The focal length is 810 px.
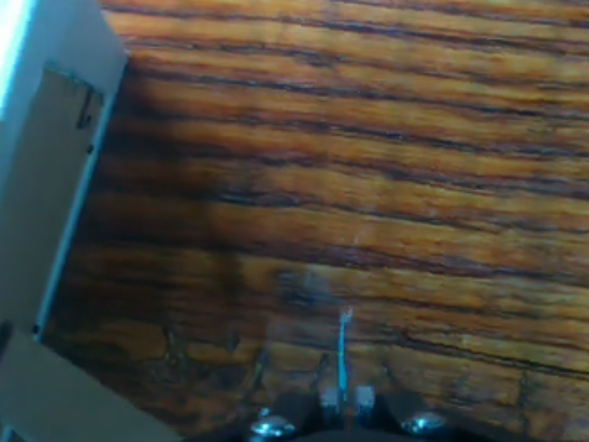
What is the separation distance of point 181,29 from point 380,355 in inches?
7.92

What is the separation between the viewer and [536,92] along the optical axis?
1.350ft

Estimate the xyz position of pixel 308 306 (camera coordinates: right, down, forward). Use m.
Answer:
(0.008, 0.045, 0.428)

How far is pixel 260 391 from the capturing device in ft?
1.413

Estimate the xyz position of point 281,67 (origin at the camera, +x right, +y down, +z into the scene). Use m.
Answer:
(-0.007, -0.081, 0.426)

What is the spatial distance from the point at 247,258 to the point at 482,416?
0.147m

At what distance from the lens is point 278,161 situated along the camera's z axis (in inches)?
16.85

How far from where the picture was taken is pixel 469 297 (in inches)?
16.45

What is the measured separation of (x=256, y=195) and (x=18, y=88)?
24.7 centimetres

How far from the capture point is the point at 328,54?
423 mm

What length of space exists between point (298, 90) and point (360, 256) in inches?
3.70

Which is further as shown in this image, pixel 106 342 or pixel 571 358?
pixel 106 342

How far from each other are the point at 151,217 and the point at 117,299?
1.84 inches

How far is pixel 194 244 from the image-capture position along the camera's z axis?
1.425 feet

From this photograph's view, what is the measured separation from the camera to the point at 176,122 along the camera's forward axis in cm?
43.3

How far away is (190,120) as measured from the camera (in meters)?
0.433

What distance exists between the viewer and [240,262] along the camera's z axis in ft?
1.417

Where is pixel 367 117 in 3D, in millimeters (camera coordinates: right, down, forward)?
(39, -55, 422)

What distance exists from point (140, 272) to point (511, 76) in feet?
0.725
